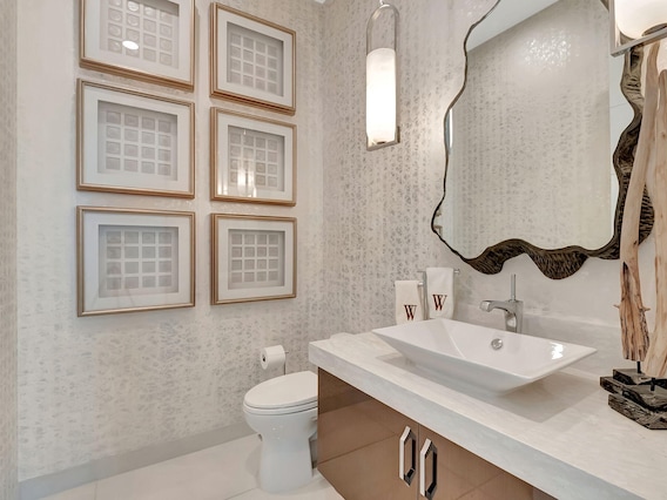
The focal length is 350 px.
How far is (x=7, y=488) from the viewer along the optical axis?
4.65 ft

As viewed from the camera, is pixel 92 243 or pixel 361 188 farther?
pixel 361 188

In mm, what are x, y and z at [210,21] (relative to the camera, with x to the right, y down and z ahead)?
(-704, -1311, 2013)

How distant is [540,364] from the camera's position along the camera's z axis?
1040 millimetres

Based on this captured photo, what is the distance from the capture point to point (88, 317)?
1.73 m

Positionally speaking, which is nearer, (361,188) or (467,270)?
(467,270)

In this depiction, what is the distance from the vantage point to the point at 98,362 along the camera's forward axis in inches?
69.5

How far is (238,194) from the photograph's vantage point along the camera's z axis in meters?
2.11

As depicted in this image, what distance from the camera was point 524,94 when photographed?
1277 millimetres

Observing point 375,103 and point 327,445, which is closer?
point 327,445

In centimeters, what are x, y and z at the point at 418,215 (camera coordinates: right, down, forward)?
(42, -17, 171)

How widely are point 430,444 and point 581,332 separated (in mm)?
639

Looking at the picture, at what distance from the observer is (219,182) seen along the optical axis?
2038 mm

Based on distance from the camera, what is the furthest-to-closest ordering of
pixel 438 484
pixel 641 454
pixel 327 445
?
pixel 327 445 → pixel 438 484 → pixel 641 454

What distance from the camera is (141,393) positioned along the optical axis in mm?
1864

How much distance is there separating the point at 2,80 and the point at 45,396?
1388mm

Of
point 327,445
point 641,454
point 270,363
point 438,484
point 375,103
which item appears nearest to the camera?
point 641,454

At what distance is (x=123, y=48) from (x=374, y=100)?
4.30ft

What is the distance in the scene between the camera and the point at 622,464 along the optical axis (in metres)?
0.64

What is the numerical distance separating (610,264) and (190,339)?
196 centimetres

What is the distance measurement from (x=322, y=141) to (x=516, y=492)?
2.16 m

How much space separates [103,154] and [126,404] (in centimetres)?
129

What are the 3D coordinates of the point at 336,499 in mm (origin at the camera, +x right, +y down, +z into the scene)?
(14, 1172, 1643)
